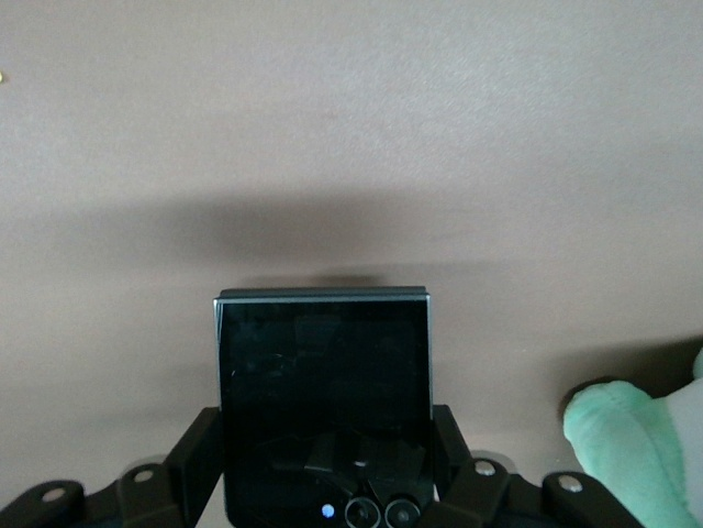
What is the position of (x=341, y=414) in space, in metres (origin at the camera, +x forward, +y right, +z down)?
(0.139, -0.004, 0.049)

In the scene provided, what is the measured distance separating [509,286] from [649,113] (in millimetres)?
86

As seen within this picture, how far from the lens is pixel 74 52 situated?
0.163 m

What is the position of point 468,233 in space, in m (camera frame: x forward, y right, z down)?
(0.177, 0.048, -0.013)

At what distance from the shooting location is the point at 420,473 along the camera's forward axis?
13.8cm

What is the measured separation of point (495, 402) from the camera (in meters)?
0.195

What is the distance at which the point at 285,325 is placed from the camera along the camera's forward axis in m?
0.138

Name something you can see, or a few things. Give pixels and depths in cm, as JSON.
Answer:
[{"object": "phone", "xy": [324, 402], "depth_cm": 13.9}]

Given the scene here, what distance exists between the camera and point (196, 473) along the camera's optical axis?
0.417 ft

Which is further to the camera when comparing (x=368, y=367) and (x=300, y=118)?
(x=300, y=118)

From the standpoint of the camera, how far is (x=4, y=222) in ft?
0.587

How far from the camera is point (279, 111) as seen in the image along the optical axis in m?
0.167

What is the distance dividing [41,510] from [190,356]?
9.8 centimetres

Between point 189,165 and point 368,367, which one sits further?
point 189,165

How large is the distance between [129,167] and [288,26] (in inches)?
3.34

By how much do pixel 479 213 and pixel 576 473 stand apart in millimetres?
102

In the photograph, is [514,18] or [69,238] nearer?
[514,18]

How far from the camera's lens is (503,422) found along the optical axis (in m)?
0.197
